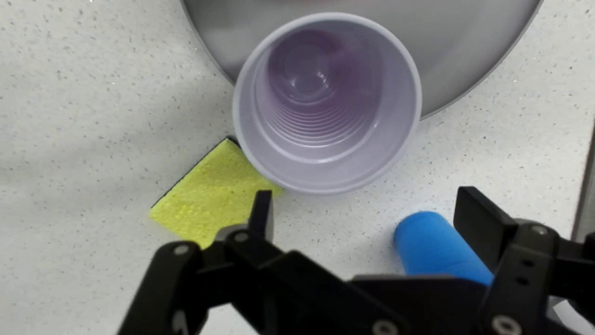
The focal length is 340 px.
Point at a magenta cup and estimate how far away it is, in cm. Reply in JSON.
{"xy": [327, 94], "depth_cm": 28.0}
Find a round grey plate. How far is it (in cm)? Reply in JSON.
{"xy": [459, 34], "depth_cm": 26.4}
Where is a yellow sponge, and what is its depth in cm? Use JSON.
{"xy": [205, 205], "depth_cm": 31.2}
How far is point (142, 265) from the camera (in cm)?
36.4
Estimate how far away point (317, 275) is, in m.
0.087
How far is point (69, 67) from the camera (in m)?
0.265
